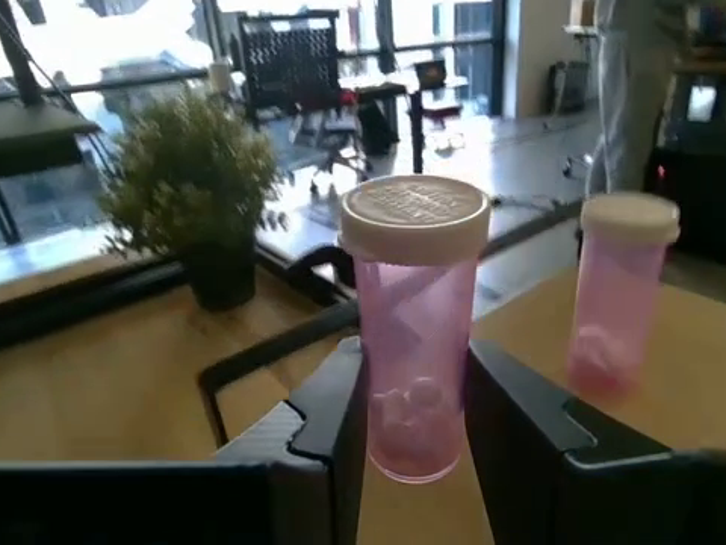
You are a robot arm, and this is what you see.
(1) How far does the white cap @ (415, 218) lie from the point of view of this shot? Use a full sentence.
Solution: Measured from the camera, the white cap @ (415, 218) is 8 centimeters away.
(2) Can you estimate how far the pink neighbour @ (619, 288) is from the white cap @ (415, 218)? Use a full sentence.
Solution: From the white cap @ (415, 218) to the pink neighbour @ (619, 288) it is 10 centimeters.
(3) Figure out whether the pink neighbour @ (619, 288) or pixel (47, 289) is nearer the camera. Use a full sentence.
Solution: Of pixel (47, 289) and the pink neighbour @ (619, 288), the one in front from the camera's view is the pink neighbour @ (619, 288).
(4) Find the depth of pixel (531, 200). Use a full sentence.
Solution: Measured from the camera, pixel (531, 200) is 311 centimeters away.
(5) Who's closer to the camera, pixel (605, 303) or pixel (492, 161)? Use a full sentence.
Solution: Of pixel (605, 303) and pixel (492, 161), the one in front from the camera's view is pixel (605, 303).
(6) Where along the depth axis is pixel (664, 229), counting from the camera? Use a full sentence.
Solution: From the viewpoint of this photo, pixel (664, 229) is 14 centimeters away.
